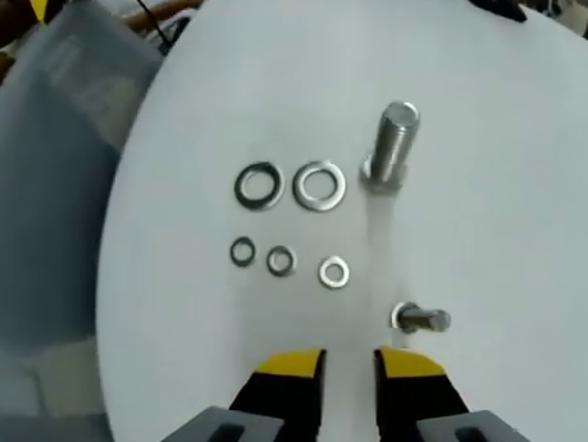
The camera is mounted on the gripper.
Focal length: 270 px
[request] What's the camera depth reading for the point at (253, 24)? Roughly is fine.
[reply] about 26 cm
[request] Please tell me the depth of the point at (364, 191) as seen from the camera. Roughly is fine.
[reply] about 17 cm
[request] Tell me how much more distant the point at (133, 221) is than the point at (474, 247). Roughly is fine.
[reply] about 5 cm
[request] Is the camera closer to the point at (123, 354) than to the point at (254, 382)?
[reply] no
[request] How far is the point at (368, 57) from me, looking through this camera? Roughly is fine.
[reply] about 21 cm
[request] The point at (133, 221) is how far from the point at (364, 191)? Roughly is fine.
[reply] about 18 cm
